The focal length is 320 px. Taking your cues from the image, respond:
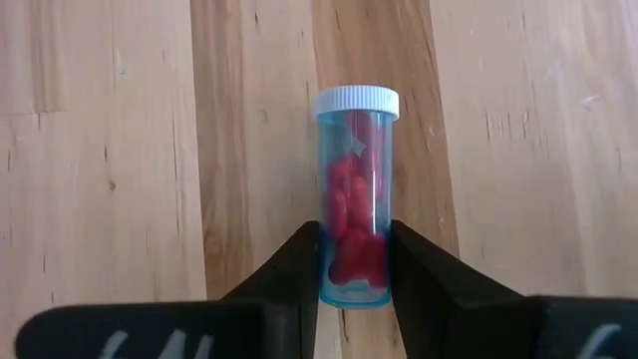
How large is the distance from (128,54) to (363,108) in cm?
8.2

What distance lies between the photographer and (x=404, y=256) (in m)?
0.08

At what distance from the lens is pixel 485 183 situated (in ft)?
0.35

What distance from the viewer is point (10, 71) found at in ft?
0.35

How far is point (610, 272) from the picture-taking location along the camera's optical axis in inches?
4.21

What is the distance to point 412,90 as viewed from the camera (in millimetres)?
109

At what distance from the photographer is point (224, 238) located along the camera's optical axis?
4.13 inches

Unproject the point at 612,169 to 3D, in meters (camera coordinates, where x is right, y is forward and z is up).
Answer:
(0.098, 0.109, 0.003)

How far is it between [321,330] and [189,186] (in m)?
0.06

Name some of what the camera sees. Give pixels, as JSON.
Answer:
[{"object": "clear blue medicine bottle", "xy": [356, 189]}]

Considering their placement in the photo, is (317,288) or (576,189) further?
(576,189)

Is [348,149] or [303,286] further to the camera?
[348,149]

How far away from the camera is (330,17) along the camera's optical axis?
0.362 feet

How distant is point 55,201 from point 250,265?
0.221 feet

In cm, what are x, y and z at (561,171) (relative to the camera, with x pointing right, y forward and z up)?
(8.0, 10.9, 0.3)

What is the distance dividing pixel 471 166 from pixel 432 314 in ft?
0.19

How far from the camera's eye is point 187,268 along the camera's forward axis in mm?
104
